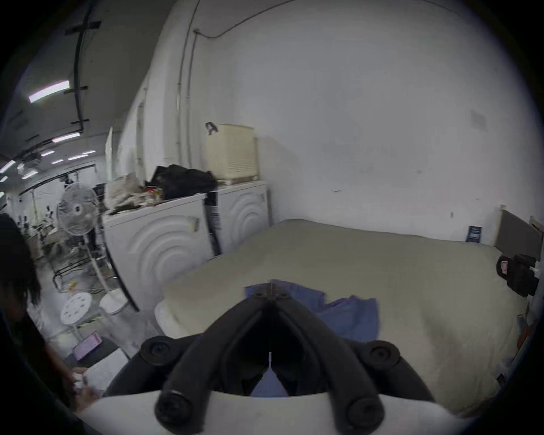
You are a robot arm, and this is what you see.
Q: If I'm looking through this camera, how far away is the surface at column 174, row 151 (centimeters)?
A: 140.2
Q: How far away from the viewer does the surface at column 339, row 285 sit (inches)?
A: 21.9
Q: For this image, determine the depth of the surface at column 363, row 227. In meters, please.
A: 1.137
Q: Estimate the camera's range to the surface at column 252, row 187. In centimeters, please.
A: 121.3
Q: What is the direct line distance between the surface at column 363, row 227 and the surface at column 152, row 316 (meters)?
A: 1.504
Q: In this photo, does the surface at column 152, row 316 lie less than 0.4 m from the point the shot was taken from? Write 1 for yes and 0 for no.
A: 0
